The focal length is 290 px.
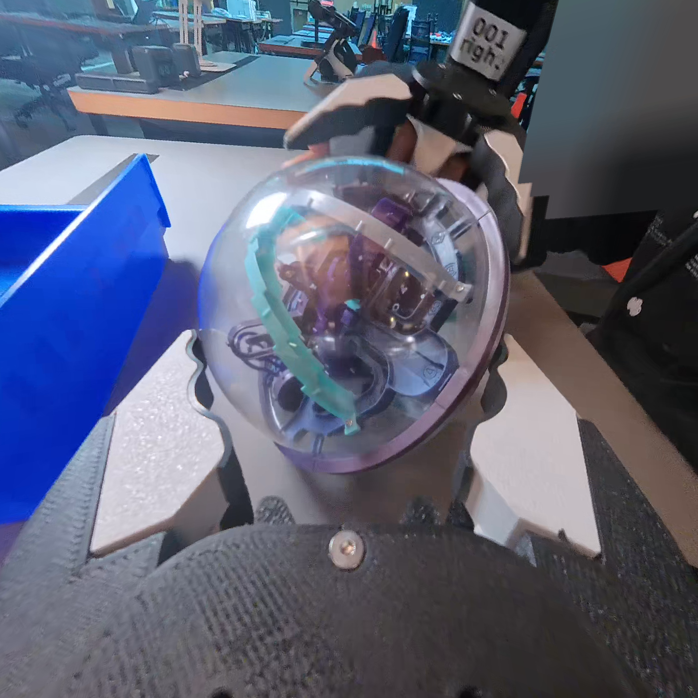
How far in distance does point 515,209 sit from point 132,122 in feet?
2.724

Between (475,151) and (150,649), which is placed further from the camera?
(475,151)

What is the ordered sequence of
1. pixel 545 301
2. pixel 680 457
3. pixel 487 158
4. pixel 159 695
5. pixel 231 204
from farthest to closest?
pixel 231 204 → pixel 545 301 → pixel 680 457 → pixel 487 158 → pixel 159 695

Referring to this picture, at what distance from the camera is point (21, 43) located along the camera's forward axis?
2.507 metres

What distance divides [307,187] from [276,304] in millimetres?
51

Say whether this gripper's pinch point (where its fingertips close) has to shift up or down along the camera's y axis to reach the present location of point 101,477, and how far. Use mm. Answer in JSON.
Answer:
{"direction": "down", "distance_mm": 43}

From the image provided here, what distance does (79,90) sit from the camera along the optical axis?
1.833 ft

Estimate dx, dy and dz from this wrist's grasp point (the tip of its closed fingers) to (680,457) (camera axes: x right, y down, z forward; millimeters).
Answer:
(242, 94, 61)

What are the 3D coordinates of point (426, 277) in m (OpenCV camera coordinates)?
(0.028, -0.026, 0.106)

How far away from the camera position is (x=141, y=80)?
0.572 metres

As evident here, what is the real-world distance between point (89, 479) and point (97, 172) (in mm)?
621

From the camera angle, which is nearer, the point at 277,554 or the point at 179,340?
the point at 277,554

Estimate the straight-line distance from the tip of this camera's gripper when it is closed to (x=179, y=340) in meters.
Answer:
0.077

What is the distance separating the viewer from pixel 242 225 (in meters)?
0.116

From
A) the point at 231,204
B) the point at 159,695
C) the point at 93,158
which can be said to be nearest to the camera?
the point at 159,695

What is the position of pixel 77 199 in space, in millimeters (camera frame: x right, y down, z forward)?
(-376, -207, 406)

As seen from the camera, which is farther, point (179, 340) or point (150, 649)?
point (179, 340)

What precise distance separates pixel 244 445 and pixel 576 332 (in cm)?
32.8

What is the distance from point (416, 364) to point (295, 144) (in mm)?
129

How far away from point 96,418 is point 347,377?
19.2 cm

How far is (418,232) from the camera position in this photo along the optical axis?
0.114 metres

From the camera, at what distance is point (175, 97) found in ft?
1.904

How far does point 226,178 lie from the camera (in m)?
0.495

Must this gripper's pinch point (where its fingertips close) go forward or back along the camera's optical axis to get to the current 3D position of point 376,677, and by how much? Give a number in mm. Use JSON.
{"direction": "back", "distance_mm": 115}

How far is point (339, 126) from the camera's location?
0.161 meters

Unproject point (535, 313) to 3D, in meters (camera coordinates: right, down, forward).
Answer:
(0.200, -0.038, 0.315)

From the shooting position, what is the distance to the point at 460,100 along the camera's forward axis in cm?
18.5
